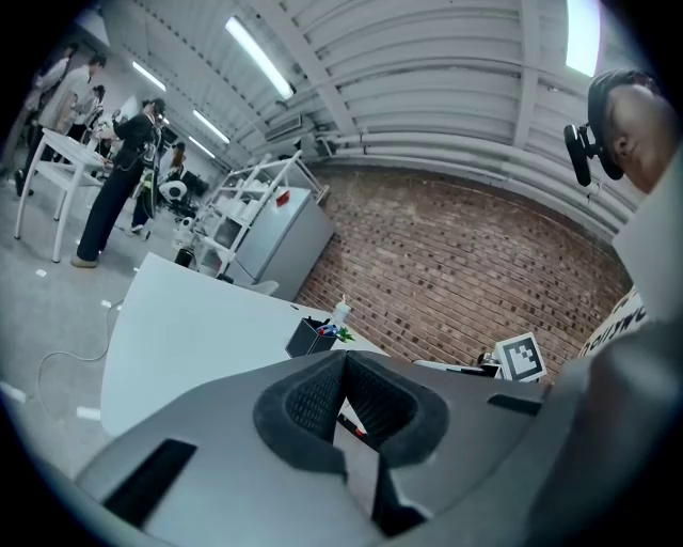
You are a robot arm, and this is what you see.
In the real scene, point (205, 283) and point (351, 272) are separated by 46in, point to point.
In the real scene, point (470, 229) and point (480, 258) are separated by 11in, point to point.
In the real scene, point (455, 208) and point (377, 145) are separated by 45in, point to point.
